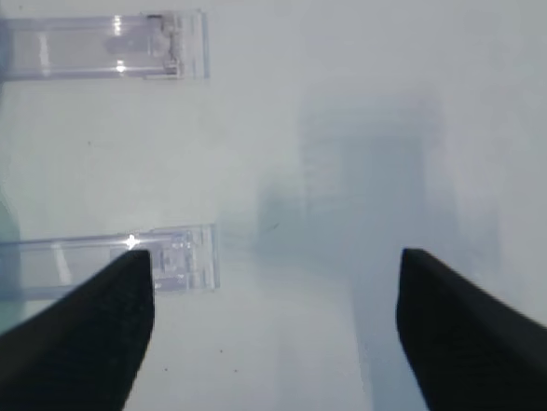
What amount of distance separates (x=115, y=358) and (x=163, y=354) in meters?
0.190

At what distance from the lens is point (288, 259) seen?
27.6 centimetres

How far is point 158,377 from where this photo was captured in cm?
27.8

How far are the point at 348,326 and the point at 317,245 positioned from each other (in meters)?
0.053

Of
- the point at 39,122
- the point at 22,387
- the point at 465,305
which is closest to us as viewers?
the point at 22,387

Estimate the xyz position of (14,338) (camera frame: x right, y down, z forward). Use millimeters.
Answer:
(-43, 22, 78)

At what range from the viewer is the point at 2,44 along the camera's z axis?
0.258 metres

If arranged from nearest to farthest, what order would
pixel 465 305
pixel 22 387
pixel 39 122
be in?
pixel 22 387
pixel 465 305
pixel 39 122

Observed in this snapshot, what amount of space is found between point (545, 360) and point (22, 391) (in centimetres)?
7.5

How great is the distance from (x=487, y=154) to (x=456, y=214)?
4.1 centimetres

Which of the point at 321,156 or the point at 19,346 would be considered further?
the point at 321,156

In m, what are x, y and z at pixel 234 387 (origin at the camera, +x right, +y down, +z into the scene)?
(-0.023, 0.109, 0.280)

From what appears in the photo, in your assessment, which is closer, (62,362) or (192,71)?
(62,362)

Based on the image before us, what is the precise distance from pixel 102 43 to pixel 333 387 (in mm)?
245

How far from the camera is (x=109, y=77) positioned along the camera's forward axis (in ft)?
0.862

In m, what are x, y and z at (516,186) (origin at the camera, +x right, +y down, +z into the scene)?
(0.148, -0.012, 0.278)

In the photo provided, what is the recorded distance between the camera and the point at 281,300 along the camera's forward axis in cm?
27.8

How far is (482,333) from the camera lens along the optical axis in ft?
0.262

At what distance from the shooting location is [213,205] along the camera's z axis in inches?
10.69

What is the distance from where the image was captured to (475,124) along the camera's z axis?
0.274 m

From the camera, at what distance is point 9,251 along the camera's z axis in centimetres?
26.7

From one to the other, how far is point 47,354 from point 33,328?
0.011 meters

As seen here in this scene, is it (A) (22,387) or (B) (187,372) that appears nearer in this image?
(A) (22,387)
